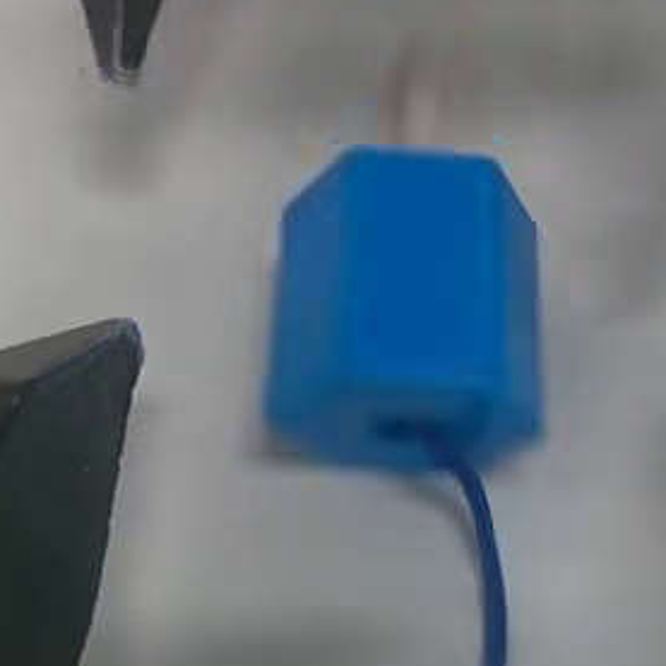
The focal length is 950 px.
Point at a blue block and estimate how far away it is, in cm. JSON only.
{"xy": [407, 282], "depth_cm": 10.4}
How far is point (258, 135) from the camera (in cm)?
14.6
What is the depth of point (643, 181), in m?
0.14
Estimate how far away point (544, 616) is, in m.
0.11
